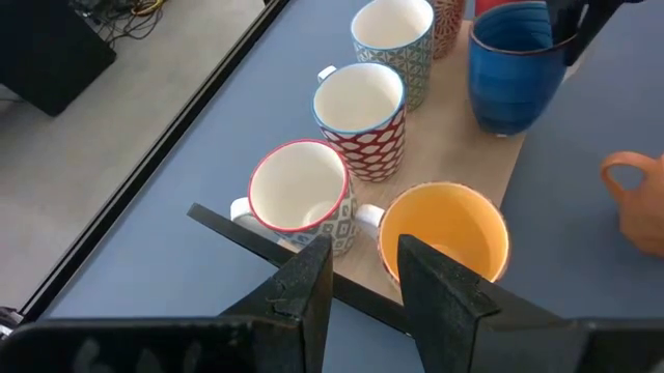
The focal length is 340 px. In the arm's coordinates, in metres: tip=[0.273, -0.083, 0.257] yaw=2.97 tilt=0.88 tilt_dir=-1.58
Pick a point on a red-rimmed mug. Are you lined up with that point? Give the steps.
Red-rimmed mug: pixel (302, 197)
Going straight down, the gripper lands at: (384, 305)
Error right in the picture: about -0.078 m
Error up in the picture: about 0.120 m
Picture right, in the arm's axes = (cos(yaw), sin(yaw)) = (cos(2.97), sin(2.97)) = (-0.985, 0.171)
Picture up, in the arm's axes = (-sin(yaw), cos(yaw)) = (-0.171, -0.985)
Move = error right * picture right + error up * picture up = -0.078 * (-0.985, 0.171) + 0.120 * (-0.171, -0.985) = (0.056, -0.132) m
New position = tip + move = (0.273, -0.083) + (0.056, -0.132) = (0.329, -0.215) m
Length of the move = sqrt(0.056^2 + (-0.132)^2) = 0.143 m
Lined up (within 0.02 m)? 0.143 >= 0.02, so no
